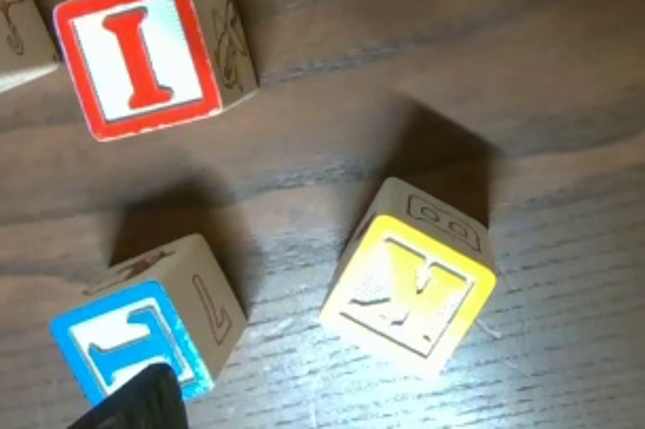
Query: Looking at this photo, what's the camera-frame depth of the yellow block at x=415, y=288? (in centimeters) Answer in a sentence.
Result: The camera is separated from the yellow block at x=415, y=288 by 15.1 cm.
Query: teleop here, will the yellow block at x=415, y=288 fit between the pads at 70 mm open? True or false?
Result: True
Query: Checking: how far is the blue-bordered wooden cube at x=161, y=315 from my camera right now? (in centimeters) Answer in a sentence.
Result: From the viewpoint of this photo, the blue-bordered wooden cube at x=161, y=315 is 15.5 cm away.
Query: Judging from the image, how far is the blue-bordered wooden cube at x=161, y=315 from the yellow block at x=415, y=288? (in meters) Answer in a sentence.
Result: A string stretched from the blue-bordered wooden cube at x=161, y=315 to the yellow block at x=415, y=288 would measure 0.058 m.
